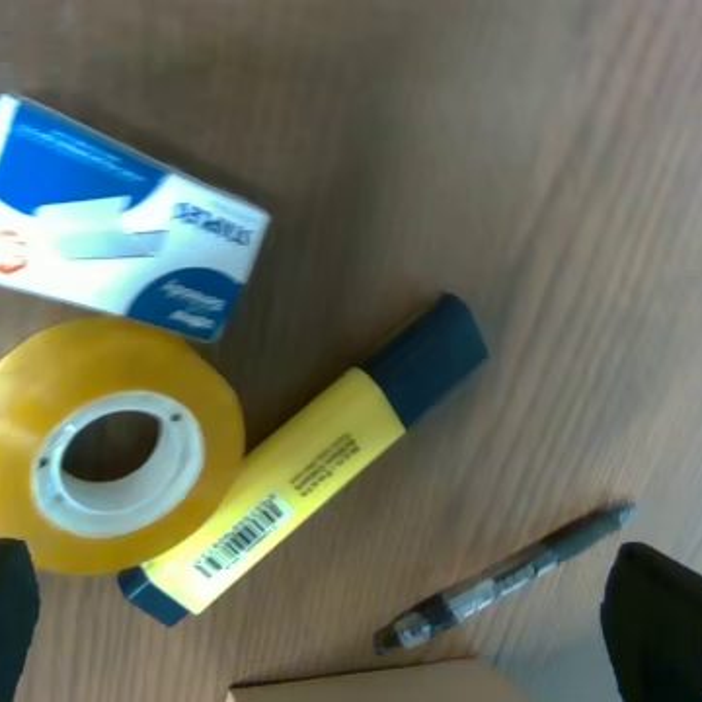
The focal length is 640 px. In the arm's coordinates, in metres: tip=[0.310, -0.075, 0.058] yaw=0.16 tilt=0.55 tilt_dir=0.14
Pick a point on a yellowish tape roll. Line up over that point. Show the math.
Yellowish tape roll: at (104, 367)
Where the gripper would land: (186, 417)
Gap right in the image ≈ -0.014 m
Gap up in the image ≈ 0.014 m
Image right, in the arm's axes = (cos(yaw), sin(yaw)) = (cos(0.16), sin(0.16)) = (0.987, 0.159)
Image up, in the arm's axes = (-sin(yaw), cos(yaw)) = (-0.159, 0.987)
Move = gap right · image right + gap up · image up = -0.014 · (0.987, 0.159) + 0.014 · (-0.159, 0.987) = (-0.016, 0.012) m
Goal = tip + move = (0.310, -0.075) + (-0.016, 0.012) = (0.294, -0.063) m
Distance to move = √((-0.016)² + 0.012²) = 0.02000 m
Lined up already (within 0.02 m)? 0.02000 ≥ 0.02, so no
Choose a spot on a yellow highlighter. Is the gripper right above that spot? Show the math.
Yellow highlighter: at (303, 465)
Where the gripper would land: (186, 417)
Gap right in the image ≈ 0.030 m
Gap up in the image ≈ -0.026 m
Image right, in the arm's axes = (cos(yaw), sin(yaw)) = (cos(0.16), sin(0.16)) = (0.987, 0.159)
Image up, in the arm's axes = (-sin(yaw), cos(yaw)) = (-0.159, 0.987)
Move = gap right · image right + gap up · image up = 0.030 · (0.987, 0.159) + (-0.026) · (-0.159, 0.987) = (0.034, -0.021) m
Goal = tip + move = (0.310, -0.075) + (0.034, -0.021) = (0.344, -0.096) m
Distance to move = √(0.034² + (-0.021)²) = 0.040 m
Lined up (within 0.02 m)? 0.040 ≥ 0.02, so no
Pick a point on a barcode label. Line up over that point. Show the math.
Barcode label: at (268, 515)
Where the gripper would land: (186, 417)
Gap right in the image ≈ 0.020 m
Gap up in the image ≈ -0.038 m
Image right, in the arm's axes = (cos(yaw), sin(yaw)) = (cos(0.16), sin(0.16)) = (0.987, 0.159)
Image up, in the arm's axes = (-sin(yaw), cos(yaw)) = (-0.159, 0.987)
Move = gap right · image right + gap up · image up = 0.020 · (0.987, 0.159) + (-0.038) · (-0.159, 0.987) = (0.026, -0.034) m
Goal = tip + move = (0.310, -0.075) + (0.026, -0.034) = (0.336, -0.109) m
Distance to move = √(0.026² + (-0.034)²) = 0.043 m
Lined up already (within 0.02 m)? 0.043 ≥ 0.02, so no
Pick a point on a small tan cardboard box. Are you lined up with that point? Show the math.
Small tan cardboard box: at (441, 675)
Where the gripper would land: (186, 417)
Gap right in the image ≈ 0.098 m
Gap up in the image ≈ -0.162 m
Image right, in the arm's axes = (cos(yaw), sin(yaw)) = (cos(0.16), sin(0.16)) = (0.987, 0.159)
Image up, in the arm's axes = (-sin(yaw), cos(yaw)) = (-0.159, 0.987)
Move = gap right · image right + gap up · image up = 0.098 · (0.987, 0.159) + (-0.162) · (-0.159, 0.987) = (0.122, -0.144) m
Goal = tip + move = (0.310, -0.075) + (0.122, -0.144) = (0.432, -0.219) m
Distance to move = √(0.122² + (-0.144)²) = 0.189 m
Lined up (within 0.02 m)? 0.189 ≥ 0.02, so no
